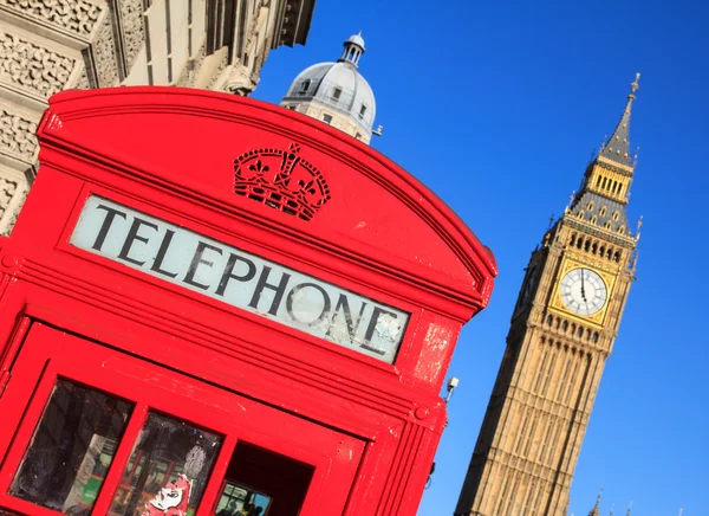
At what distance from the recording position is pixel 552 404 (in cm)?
5053

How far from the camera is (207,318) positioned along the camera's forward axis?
2502mm

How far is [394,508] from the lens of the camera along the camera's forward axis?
8.21 ft

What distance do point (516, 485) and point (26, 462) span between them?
47.8 m

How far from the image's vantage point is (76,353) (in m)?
2.43

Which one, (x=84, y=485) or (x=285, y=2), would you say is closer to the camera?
(x=84, y=485)

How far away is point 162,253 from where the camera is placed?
253 cm

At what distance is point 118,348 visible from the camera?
2.45m

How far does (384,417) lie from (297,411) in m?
0.21

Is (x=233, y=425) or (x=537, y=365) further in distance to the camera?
(x=537, y=365)

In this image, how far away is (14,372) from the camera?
241 cm

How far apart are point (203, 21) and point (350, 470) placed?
201 inches

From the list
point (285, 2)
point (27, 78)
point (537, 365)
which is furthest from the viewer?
point (537, 365)

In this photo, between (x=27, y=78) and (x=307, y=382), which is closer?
(x=307, y=382)

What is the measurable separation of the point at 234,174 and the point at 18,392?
71 cm

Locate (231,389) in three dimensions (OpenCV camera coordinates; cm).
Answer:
(-28, 29, 246)

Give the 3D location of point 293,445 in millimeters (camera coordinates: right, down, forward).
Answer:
(-136, 419, 2463)

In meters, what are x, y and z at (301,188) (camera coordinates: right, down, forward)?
(-0.13, -0.17, 2.66)

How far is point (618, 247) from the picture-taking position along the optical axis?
51.3 m

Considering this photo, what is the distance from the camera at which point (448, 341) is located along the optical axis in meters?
2.62

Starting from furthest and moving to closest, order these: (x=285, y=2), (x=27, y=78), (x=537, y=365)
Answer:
1. (x=537, y=365)
2. (x=285, y=2)
3. (x=27, y=78)

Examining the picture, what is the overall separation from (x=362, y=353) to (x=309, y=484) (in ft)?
1.06

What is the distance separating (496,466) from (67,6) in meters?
46.9
